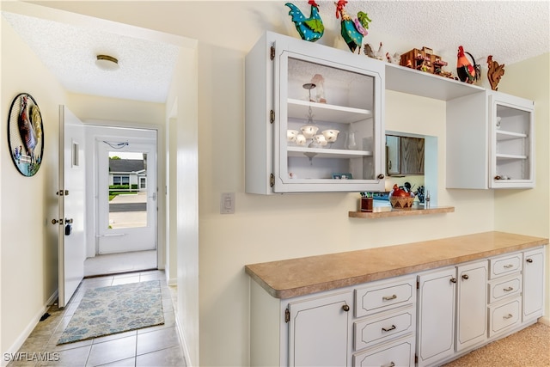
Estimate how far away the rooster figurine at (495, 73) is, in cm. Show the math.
Opposite edges: (492, 55), (493, 90)
True span ≈ 33.1 cm
Apparent span = √((493 - 492)² + (90 - 55)²) = 35 px
Focal length ≈ 270 px
Depth = focal length · true span / apparent span = 270 · 33.1 / 35 = 255.3 cm
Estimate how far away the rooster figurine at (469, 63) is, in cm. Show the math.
Opposite edges: (462, 46), (461, 81)
True span ≈ 29.2 cm
Apparent span = √((462 - 461)² + (81 - 46)²) = 35 px
Depth = focal length · true span / apparent span = 270 · 29.2 / 35 = 225.3 cm
